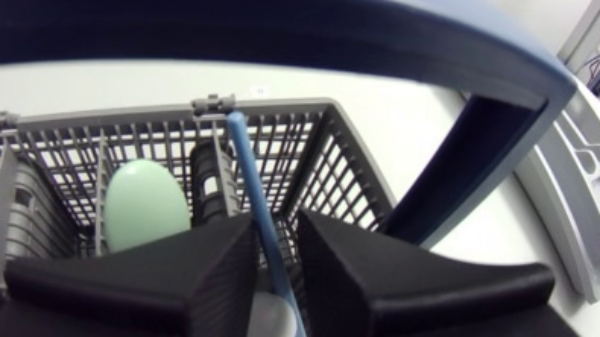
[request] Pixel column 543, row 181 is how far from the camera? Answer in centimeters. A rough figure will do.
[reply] 29 centimeters
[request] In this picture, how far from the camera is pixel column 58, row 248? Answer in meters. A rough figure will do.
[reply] 0.14 meters
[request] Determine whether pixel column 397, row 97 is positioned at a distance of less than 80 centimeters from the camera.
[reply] yep
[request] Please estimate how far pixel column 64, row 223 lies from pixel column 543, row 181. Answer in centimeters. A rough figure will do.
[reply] 40 centimeters
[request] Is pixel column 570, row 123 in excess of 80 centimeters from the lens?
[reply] nope
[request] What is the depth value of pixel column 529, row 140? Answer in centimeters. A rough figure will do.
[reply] 6 centimeters
